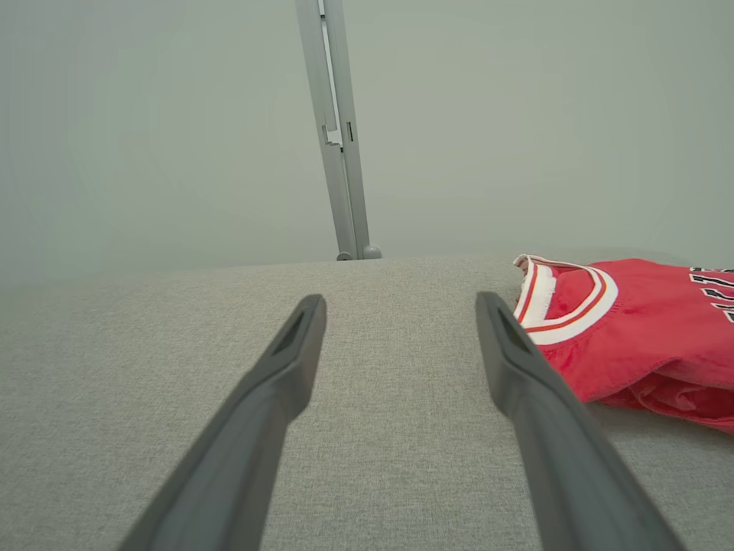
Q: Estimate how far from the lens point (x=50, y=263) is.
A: about 94.2 centimetres
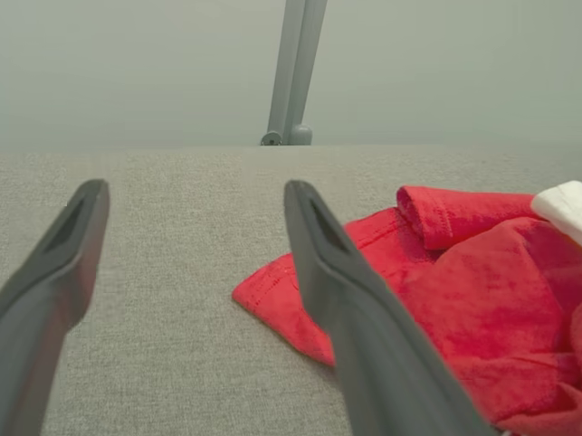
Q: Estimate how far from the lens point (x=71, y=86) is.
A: about 63.1 centimetres
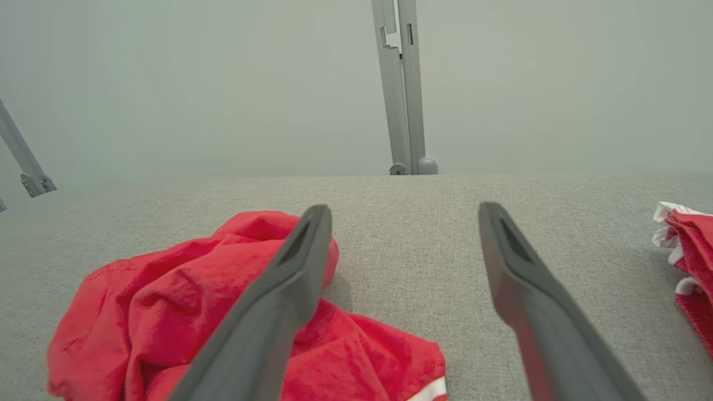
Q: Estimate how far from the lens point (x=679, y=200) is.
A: about 33.4 centimetres
